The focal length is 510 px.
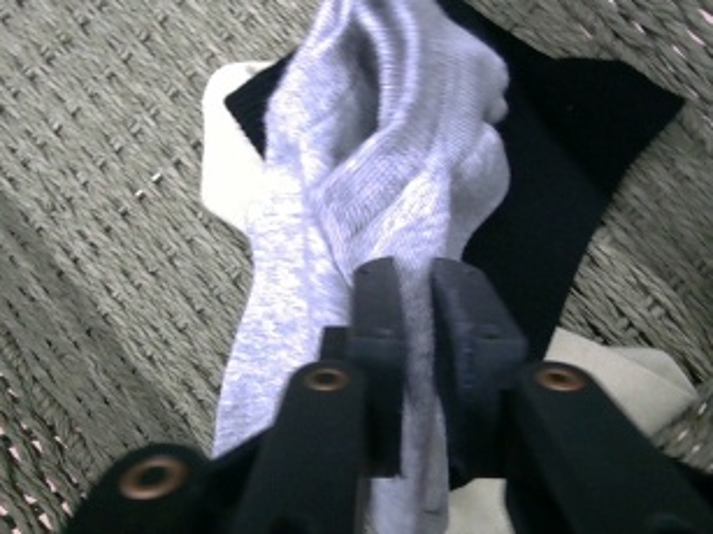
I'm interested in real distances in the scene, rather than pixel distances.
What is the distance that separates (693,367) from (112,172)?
226 millimetres

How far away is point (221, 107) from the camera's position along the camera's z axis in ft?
0.57

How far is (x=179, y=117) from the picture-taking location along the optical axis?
20.0 cm

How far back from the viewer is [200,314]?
19.7 centimetres

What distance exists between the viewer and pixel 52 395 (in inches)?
8.19

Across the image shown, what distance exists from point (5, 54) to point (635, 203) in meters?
0.25

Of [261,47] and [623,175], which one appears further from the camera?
[261,47]

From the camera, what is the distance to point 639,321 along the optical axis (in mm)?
169

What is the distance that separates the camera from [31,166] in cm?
20.9

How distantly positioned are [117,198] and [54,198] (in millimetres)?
28

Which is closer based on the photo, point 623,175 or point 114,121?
point 623,175

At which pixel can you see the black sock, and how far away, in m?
(574, 140), 0.161 m

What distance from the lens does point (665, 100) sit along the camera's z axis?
6.22 inches

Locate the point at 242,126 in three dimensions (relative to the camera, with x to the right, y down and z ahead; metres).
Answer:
(-0.037, -0.045, 0.164)

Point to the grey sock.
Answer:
(365, 189)

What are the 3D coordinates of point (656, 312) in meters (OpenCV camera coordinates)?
(0.102, 0.015, 0.168)

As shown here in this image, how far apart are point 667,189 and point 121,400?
216 mm

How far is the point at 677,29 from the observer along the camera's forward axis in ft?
0.54

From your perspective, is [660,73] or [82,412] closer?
[660,73]
